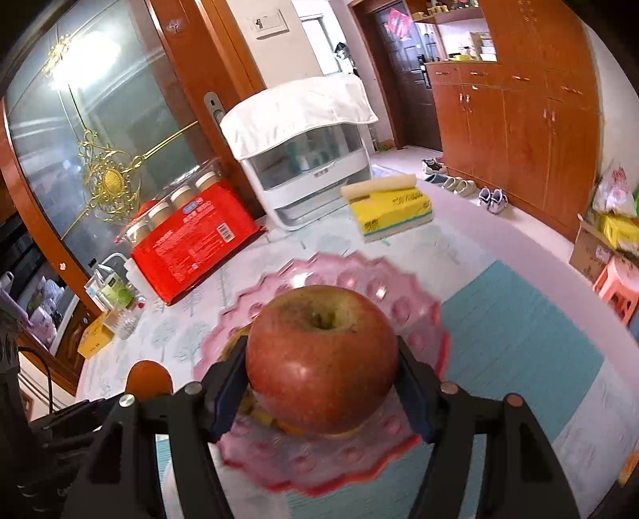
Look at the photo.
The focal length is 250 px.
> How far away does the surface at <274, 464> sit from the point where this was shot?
6.4 inches.
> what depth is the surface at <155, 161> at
19.6 inches.
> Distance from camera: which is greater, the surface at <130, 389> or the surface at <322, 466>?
The surface at <322, 466>.
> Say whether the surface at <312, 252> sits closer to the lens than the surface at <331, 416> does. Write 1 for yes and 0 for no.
0
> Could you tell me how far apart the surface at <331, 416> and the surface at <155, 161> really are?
28.1 inches.
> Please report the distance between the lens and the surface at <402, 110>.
97.4 inches.
